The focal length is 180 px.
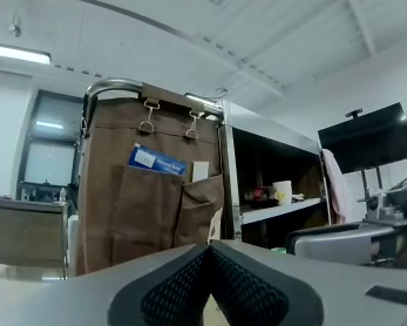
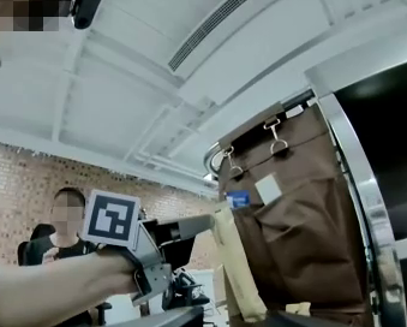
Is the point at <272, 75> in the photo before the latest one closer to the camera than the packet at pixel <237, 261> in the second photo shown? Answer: no
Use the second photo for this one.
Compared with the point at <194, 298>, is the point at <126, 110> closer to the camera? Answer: no
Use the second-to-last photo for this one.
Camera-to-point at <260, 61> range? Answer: 2.71 m
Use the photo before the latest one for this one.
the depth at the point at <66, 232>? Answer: 1.50 m
